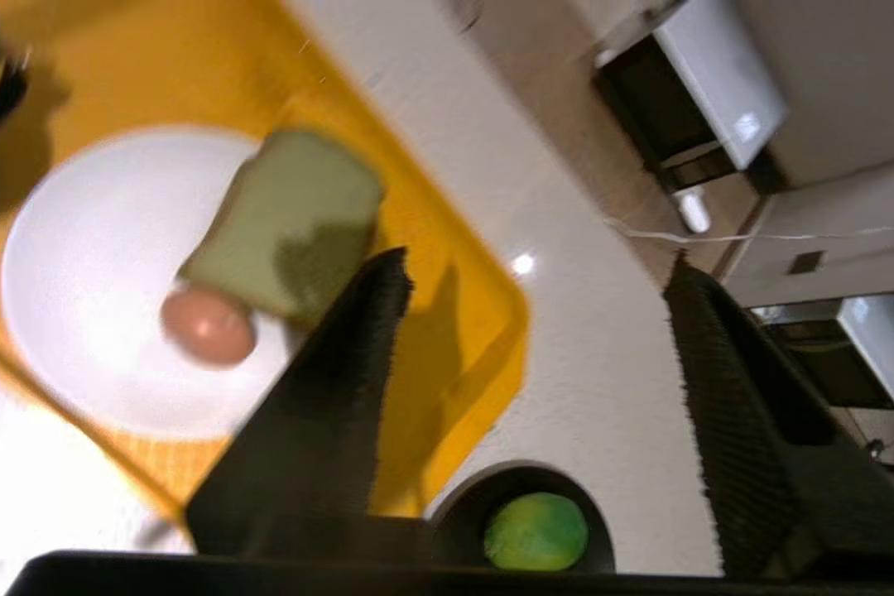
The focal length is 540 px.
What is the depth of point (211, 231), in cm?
35.0
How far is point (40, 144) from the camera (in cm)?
32.1
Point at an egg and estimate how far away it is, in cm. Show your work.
Pixel: (206, 324)
Endpoints: (163, 303), (253, 348)
Apparent size = √((253 - 163)² + (348 - 303)²) = 101 px
Real size ≈ 5.9 cm
Distance from the camera = focal length × real size / apparent size = 540 × 5.9 / 101 = 31.5 cm
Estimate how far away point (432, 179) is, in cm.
43.1
